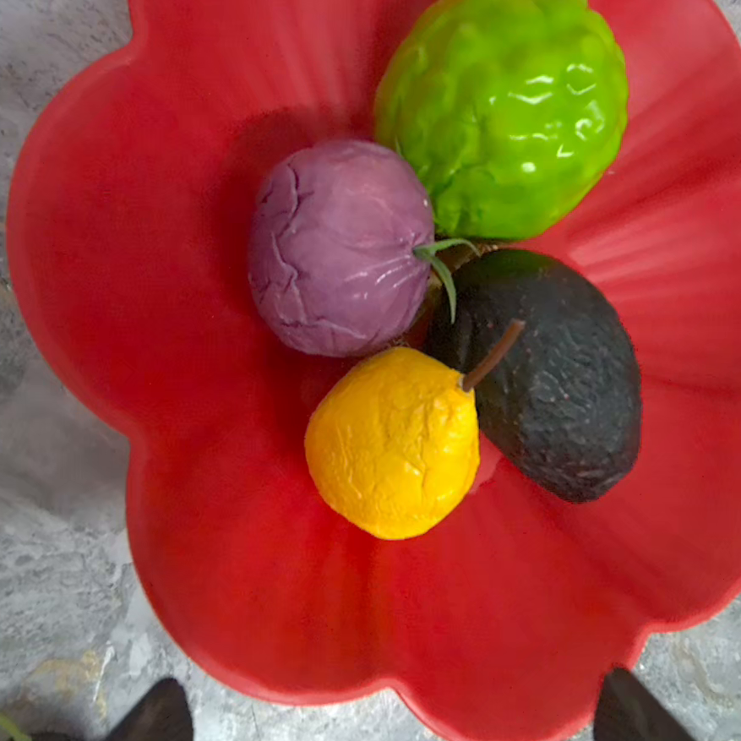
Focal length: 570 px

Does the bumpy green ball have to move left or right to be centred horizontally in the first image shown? Left
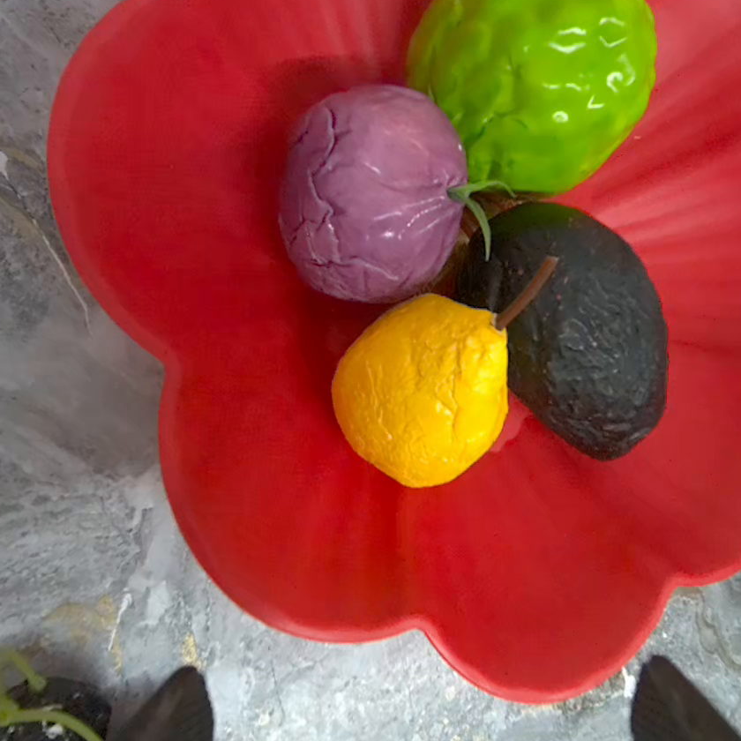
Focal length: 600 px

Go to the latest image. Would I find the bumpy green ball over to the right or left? Right
